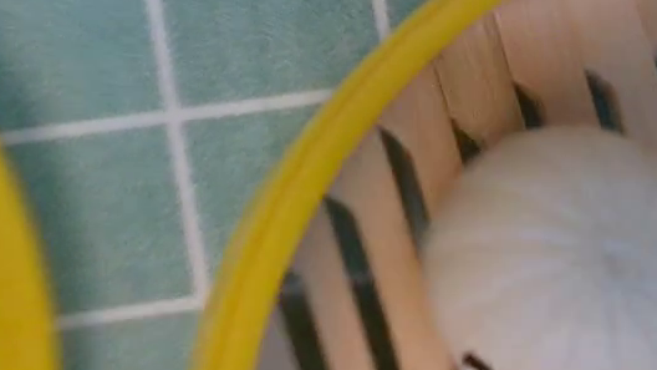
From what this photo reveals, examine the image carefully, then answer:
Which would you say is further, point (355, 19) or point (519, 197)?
point (355, 19)

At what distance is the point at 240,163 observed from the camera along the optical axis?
23.4 cm

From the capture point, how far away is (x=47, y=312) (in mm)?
212

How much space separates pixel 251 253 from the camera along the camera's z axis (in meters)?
0.173

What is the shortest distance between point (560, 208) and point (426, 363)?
0.136 feet

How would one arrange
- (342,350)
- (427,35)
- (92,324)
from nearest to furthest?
(427,35) < (342,350) < (92,324)

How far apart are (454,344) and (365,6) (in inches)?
3.09

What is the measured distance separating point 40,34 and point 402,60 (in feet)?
0.289

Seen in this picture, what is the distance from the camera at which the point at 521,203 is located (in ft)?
0.614

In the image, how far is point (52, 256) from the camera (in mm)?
226

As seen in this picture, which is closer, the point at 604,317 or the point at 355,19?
the point at 604,317

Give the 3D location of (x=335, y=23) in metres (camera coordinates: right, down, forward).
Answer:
(0.001, -0.034, 0.239)

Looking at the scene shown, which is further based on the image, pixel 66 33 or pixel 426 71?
pixel 66 33

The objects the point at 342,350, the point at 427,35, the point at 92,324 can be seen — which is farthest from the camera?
the point at 92,324

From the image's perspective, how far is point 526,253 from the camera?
7.22 inches

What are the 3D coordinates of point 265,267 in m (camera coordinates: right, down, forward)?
(-0.010, 0.013, 0.172)

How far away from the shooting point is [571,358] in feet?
0.607

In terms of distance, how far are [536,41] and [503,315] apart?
0.182ft

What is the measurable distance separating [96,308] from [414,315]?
0.066 meters

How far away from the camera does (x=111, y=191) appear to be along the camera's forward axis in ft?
0.752

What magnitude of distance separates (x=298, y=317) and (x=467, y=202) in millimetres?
37

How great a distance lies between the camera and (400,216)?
207mm

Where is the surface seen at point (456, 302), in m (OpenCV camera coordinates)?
(0.022, 0.020, 0.195)
